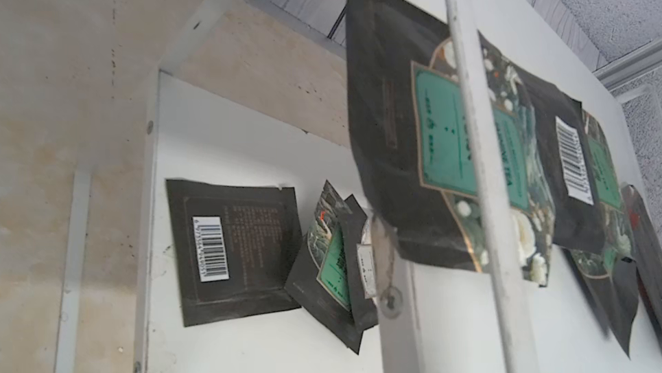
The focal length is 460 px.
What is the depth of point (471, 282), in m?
0.13
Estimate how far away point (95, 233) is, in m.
0.38
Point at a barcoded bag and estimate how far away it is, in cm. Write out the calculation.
Pixel: (234, 224)
Endpoints: (230, 186), (246, 316)
Apparent span = √((246 - 230)² + (316 - 186)²) = 131 px
Physical span ≈ 7.5 cm
Depth = focal length × physical span / apparent span = 460 × 7.5 / 131 = 26.3 cm
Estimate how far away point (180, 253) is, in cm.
25.4
